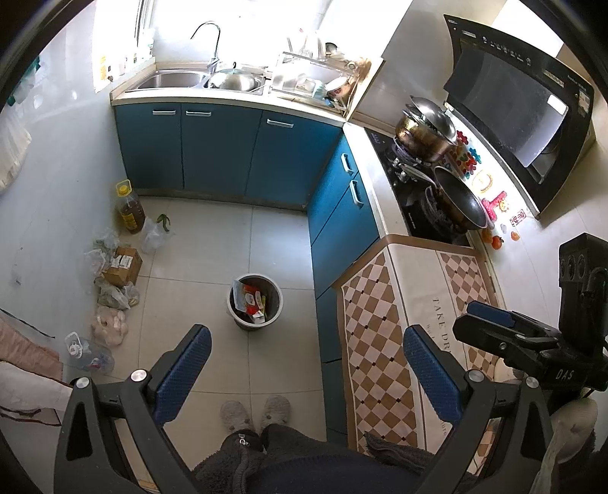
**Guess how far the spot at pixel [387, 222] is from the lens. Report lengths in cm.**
66.8

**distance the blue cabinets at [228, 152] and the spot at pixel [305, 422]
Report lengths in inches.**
55.2

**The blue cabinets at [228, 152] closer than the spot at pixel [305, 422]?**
no

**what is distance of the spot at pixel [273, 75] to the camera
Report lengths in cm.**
80.7

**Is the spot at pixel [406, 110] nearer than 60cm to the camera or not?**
no

